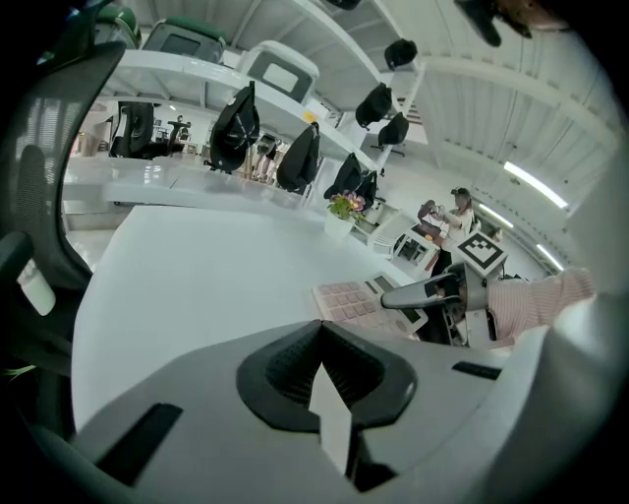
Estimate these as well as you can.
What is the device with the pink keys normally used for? It is normally used for doing arithmetic.
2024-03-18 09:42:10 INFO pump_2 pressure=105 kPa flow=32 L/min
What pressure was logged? The logged pressure was 105 kPa.
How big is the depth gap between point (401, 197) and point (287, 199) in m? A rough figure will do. 2.81 m
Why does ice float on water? Ice floats because it is less dense than liquid water.
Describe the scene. A fisheye view shows a white table in a bright indoor space, with a pink calculator and a small pot of colorful flowers on it. Black caps hang from white shelving, and a person stands in the background. A gripper with a black-and-white marker and an arm in a pink sleeve are on the right.
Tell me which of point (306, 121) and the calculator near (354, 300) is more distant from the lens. point (306, 121)
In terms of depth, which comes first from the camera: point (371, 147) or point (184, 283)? point (184, 283)
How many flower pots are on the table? Just one.
